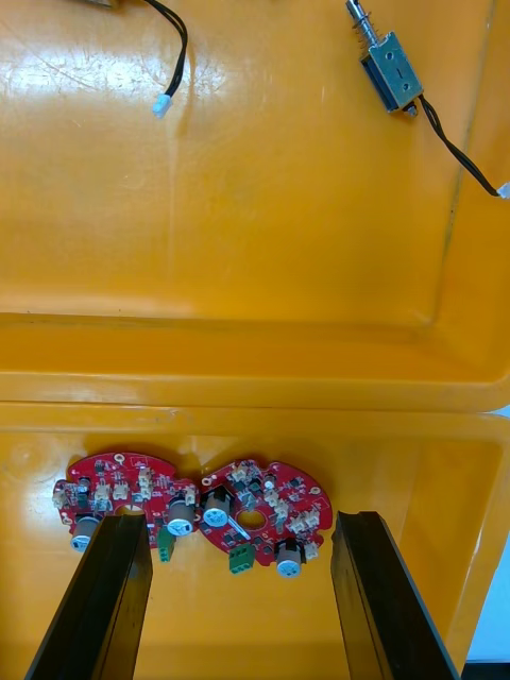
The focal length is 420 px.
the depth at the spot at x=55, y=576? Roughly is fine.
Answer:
30 cm
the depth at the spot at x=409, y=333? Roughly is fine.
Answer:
24 cm
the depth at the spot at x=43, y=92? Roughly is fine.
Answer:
20 cm
